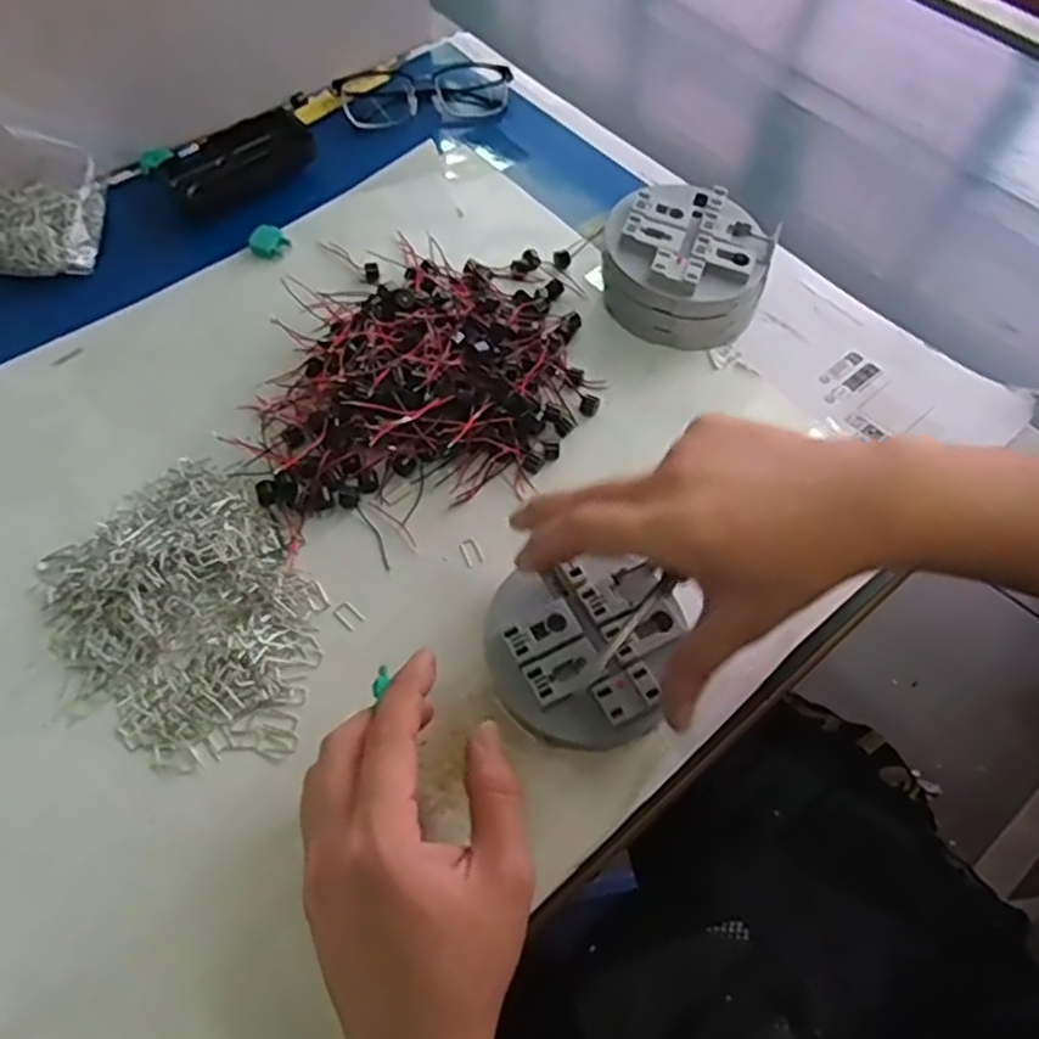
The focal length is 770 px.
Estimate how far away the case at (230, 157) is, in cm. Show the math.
Endpoints: (171, 194), (311, 131)
Actual size ≈ 11.4 cm
Size in pixels = √((311 − 171)² + (194 − 131)²) = 154 px
Distance = focal length × actual size ÷ size in pixels = 770 × 11.4 ÷ 154 = 57.0 cm
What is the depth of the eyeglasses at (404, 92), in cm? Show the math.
Endpoints: (333, 92), (513, 76)
Actual size ≈ 14.6 cm
Size in pixels = √((513 − 333)² + (92 − 76)²) = 181 px
Distance = focal length × actual size ÷ size in pixels = 770 × 14.6 ÷ 181 = 62.1 cm
